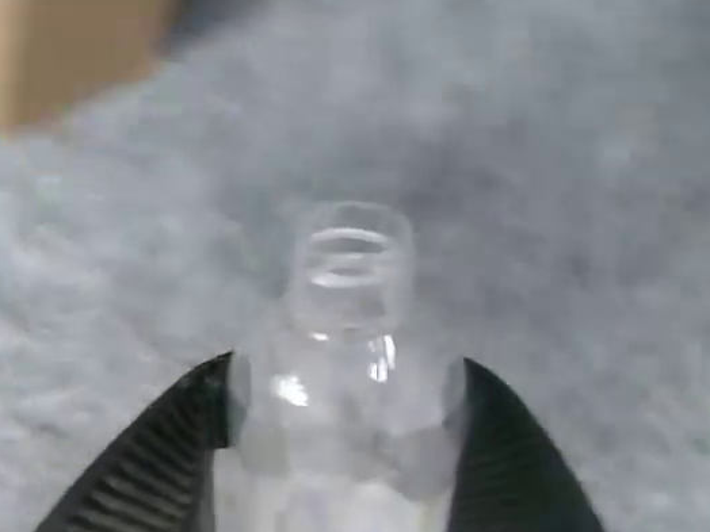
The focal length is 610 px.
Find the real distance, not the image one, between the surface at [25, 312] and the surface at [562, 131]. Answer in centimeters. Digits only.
12.3
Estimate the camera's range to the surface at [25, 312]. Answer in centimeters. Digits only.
14.0
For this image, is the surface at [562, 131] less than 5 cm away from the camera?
No.
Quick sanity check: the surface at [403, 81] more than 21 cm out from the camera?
No.
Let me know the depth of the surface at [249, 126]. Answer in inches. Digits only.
4.6
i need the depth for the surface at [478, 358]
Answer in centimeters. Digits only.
13.8
